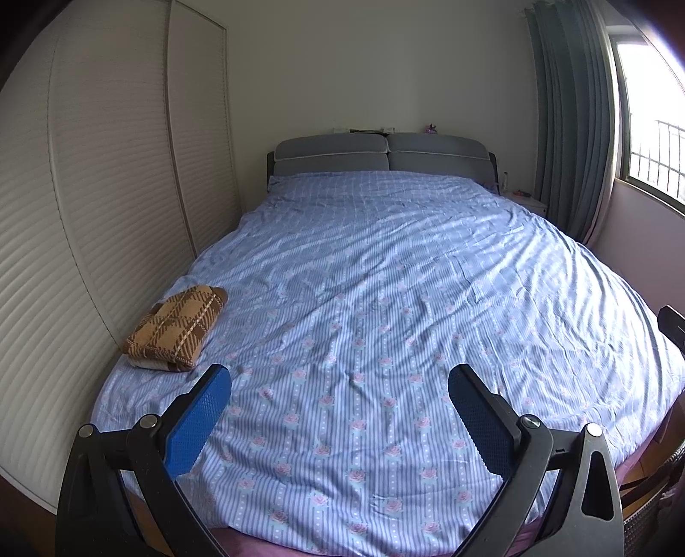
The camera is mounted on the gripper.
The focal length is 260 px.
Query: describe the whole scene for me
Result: It's a bedroom with a large bed covered in a blue striped floral sheet, with a folded brown plaid cloth item on its left side. Pale ribbed sliding panels run along the left, and there's a curtain and a bright window on the right. Two dark gripper jaws with blue inner pads reach in from the bottom.
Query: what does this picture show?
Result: A bedroom with a big bed, seen from behind a pair of gripper jaws.
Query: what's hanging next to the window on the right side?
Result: It's a long grey-green curtain.
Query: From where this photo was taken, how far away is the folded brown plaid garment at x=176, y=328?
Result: 0.472 metres
